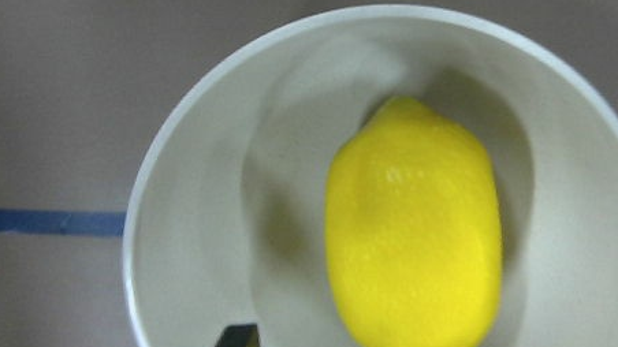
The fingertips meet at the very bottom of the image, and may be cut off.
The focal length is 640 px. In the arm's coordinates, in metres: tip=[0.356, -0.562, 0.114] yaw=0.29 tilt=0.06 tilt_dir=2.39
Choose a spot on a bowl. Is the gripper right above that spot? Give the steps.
Bowl: at (224, 224)
Going straight down, the gripper lands at: (438, 219)
Error right in the picture ≈ -0.083 m
Error up in the picture ≈ 0.008 m
Picture right, in the arm's axes = (cos(yaw), sin(yaw)) = (cos(0.29), sin(0.29)) = (0.958, 0.286)
Picture up, in the arm's axes = (-sin(yaw), cos(yaw)) = (-0.286, 0.958)
Move = error right × picture right + error up × picture up = -0.083 × (0.958, 0.286) + 0.008 × (-0.286, 0.958) = (-0.082, -0.016) m
New position = tip + move = (0.356, -0.562) + (-0.082, -0.016) = (0.274, -0.578) m
Length of the move = √((-0.082)² + (-0.016)²) = 0.084 m
Lined up (within 0.02 m)? 0.084 ≥ 0.02, so no
